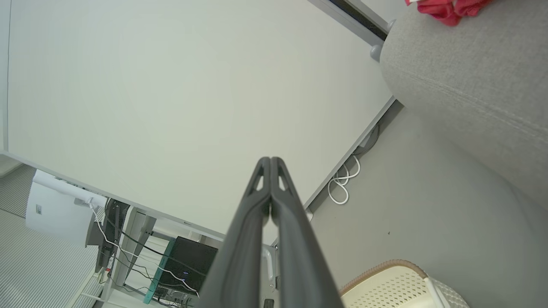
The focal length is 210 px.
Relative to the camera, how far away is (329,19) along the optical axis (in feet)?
1.956

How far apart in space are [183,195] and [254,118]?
0.460 m

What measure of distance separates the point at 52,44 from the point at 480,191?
119.5cm

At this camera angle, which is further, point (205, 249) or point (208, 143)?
point (205, 249)

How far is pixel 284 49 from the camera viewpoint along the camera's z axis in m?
0.630

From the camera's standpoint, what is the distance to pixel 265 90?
0.686m

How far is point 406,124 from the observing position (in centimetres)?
70.4

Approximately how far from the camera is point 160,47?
2.005 feet

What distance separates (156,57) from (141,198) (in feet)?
1.913

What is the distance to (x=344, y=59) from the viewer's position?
2.130 ft

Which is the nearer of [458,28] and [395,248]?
[458,28]

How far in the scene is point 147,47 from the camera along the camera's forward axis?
0.610m

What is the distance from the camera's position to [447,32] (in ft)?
0.802

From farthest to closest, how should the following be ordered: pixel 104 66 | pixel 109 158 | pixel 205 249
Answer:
pixel 205 249, pixel 109 158, pixel 104 66

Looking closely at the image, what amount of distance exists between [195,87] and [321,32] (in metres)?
0.422

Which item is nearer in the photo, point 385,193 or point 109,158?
point 385,193

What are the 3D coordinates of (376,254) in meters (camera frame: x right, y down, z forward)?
(0.305, 0.298, 0.606)

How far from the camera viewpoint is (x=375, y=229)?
647 mm

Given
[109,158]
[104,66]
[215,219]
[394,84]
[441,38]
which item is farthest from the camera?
[215,219]

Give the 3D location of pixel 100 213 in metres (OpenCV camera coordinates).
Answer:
(-0.933, 0.327, 1.115)

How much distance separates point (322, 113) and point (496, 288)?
1.939 feet

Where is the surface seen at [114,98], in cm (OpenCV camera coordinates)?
(-51.6, -18.0, 67.8)

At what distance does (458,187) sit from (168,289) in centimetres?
200.7
